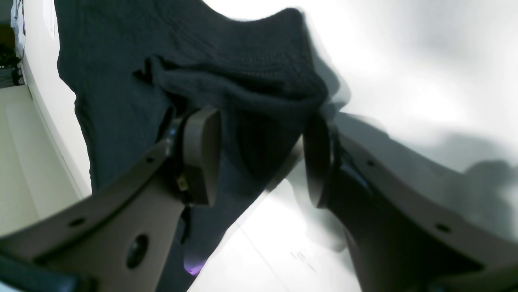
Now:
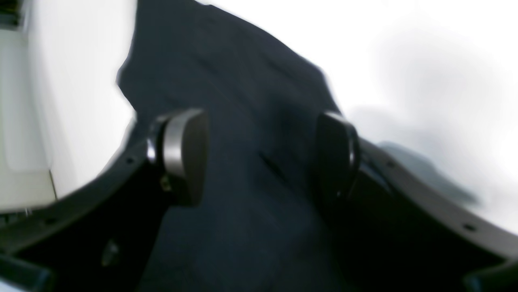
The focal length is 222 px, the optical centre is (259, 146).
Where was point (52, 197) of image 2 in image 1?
hidden
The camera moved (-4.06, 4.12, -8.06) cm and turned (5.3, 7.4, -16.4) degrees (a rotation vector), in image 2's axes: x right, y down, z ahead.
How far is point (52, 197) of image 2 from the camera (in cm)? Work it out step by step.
Same point in image 1: hidden, so can't triangulate
Depth by eye ≈ 63.9 cm
